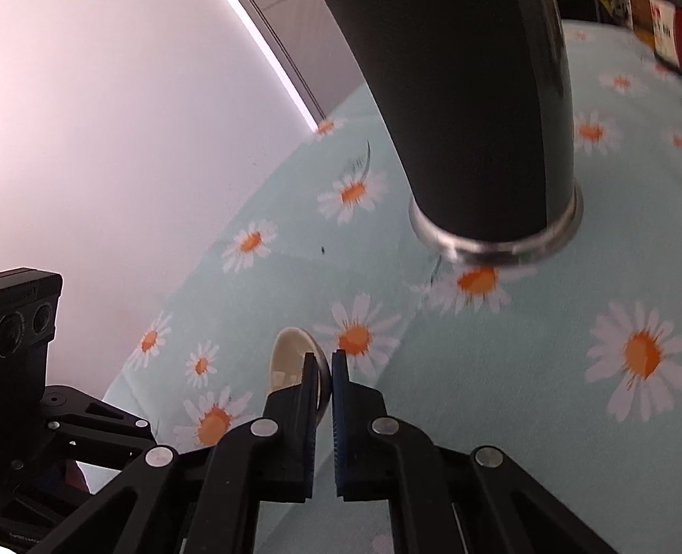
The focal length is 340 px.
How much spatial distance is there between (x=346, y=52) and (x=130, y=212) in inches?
43.69

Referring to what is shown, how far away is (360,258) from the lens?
0.725 ft

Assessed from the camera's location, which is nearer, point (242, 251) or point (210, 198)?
point (242, 251)

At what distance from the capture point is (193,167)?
1289 mm

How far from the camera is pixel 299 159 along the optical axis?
1.146 feet

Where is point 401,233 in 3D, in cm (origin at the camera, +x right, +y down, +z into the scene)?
(4.0, -2.9, 21.9)

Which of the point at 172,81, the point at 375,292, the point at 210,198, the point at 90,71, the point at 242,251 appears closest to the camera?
the point at 375,292

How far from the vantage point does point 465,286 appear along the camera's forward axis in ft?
0.571

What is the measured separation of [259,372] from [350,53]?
1408 millimetres

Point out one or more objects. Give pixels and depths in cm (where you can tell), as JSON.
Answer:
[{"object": "black cup", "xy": [466, 80], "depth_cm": 10.4}, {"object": "spoon", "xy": [286, 354], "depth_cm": 14.8}, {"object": "pale wall", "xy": [51, 80]}]

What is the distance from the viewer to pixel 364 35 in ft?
0.359

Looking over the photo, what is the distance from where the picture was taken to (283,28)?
118.7cm

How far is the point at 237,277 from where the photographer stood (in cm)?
26.6

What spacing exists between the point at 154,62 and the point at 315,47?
2.285 ft

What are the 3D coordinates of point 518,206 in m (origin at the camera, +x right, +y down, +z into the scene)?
(0.088, -0.034, 0.147)

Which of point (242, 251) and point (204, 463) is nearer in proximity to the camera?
point (204, 463)

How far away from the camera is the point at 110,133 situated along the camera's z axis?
3.186 ft

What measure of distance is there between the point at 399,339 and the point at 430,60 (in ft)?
0.436
